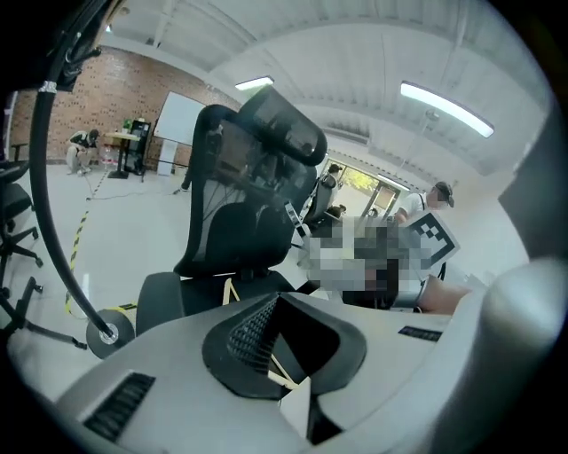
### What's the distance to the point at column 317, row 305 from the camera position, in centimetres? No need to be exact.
8 centimetres

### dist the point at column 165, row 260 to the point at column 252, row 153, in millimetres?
1177 millimetres

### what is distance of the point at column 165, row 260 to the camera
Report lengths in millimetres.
923 millimetres

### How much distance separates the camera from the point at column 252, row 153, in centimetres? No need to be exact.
39 centimetres

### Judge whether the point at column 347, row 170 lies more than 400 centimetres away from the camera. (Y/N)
Y

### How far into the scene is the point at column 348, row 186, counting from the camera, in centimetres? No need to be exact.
528 centimetres

